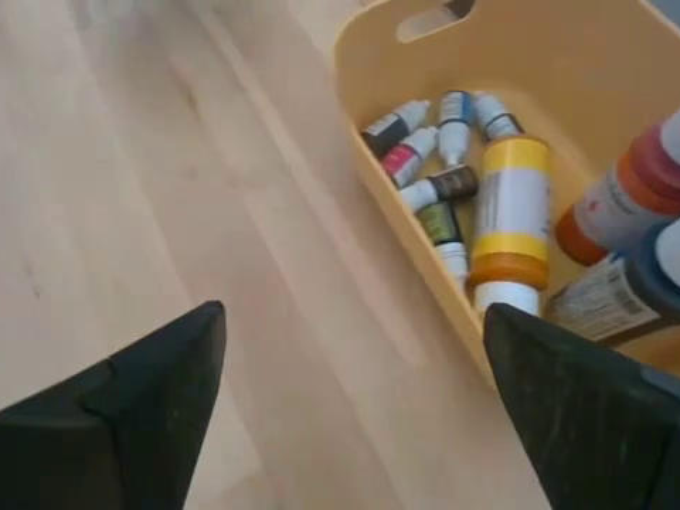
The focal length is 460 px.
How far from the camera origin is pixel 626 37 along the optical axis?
219 millimetres

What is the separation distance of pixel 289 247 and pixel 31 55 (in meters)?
0.241

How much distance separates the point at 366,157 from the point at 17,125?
9.25 inches

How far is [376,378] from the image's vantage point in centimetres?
22.5

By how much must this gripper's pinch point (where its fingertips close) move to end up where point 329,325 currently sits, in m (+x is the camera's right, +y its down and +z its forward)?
(-0.009, 0.018, 0.125)

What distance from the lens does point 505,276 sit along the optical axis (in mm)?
213

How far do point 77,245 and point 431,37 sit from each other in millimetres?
226

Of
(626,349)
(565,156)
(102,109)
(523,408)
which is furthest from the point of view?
(102,109)

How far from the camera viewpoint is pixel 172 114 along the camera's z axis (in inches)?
11.38

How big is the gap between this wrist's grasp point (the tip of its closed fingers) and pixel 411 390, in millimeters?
126

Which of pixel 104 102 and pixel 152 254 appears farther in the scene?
pixel 104 102

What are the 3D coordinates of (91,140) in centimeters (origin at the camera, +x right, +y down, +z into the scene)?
(-15.7, -7.2, 28.0)

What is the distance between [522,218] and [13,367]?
0.262m

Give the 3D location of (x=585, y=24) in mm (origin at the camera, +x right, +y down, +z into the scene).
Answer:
(121, -114, 233)

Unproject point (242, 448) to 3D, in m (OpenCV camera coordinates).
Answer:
(-0.045, 0.089, 0.211)

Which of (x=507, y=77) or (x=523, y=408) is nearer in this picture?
(x=523, y=408)

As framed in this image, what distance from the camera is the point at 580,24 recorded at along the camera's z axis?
236 millimetres

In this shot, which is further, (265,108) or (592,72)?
(265,108)

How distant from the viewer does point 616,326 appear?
192 millimetres

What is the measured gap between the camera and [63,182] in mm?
268

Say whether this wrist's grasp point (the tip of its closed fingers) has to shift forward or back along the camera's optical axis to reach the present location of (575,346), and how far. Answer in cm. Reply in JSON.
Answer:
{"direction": "back", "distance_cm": 2.7}

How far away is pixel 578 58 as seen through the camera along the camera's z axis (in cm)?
24.4

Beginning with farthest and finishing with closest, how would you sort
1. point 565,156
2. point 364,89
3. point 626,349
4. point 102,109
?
point 102,109 → point 565,156 → point 364,89 → point 626,349

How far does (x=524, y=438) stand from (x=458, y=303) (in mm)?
101

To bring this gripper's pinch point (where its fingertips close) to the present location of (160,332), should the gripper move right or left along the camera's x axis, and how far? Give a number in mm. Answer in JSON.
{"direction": "left", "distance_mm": 39}

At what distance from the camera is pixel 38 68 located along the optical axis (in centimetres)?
30.5

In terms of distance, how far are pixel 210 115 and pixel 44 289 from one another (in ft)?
0.466
